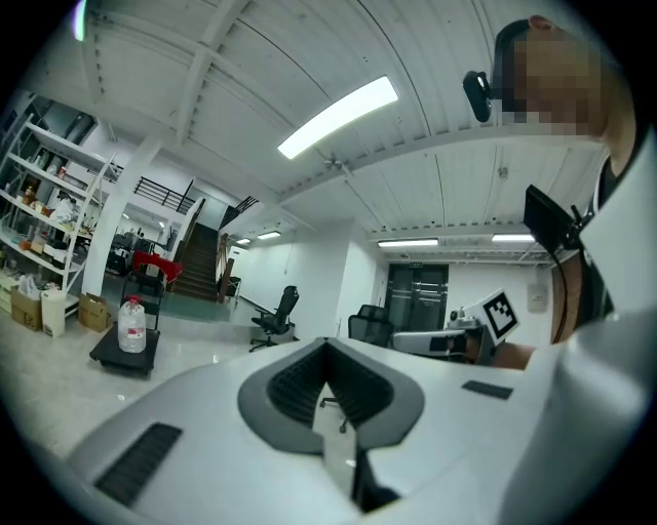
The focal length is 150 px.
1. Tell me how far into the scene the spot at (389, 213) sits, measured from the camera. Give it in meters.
2.72 metres
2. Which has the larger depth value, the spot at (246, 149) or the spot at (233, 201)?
the spot at (233, 201)
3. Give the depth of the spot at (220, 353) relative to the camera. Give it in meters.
1.74 metres
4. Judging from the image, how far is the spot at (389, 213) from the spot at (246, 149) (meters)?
2.61 metres
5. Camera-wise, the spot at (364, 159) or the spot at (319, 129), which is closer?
the spot at (319, 129)
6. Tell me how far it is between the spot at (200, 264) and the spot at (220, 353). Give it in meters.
3.79 metres
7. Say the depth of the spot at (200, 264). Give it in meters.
4.21 metres
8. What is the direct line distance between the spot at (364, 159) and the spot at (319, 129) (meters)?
0.78 metres
